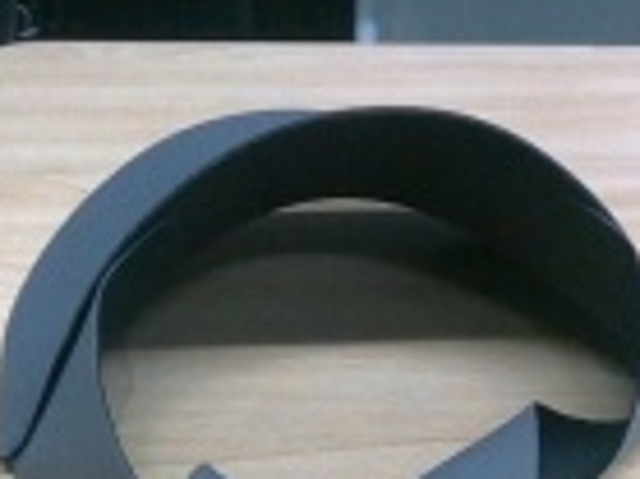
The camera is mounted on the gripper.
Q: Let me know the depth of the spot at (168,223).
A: around 21.9 centimetres
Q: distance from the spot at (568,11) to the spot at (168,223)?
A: around 173.8 centimetres
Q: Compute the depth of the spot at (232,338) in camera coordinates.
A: around 27.0 centimetres
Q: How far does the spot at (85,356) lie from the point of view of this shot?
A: around 20.4 centimetres
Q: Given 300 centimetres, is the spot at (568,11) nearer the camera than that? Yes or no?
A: yes
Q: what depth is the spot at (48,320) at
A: around 25.2 centimetres
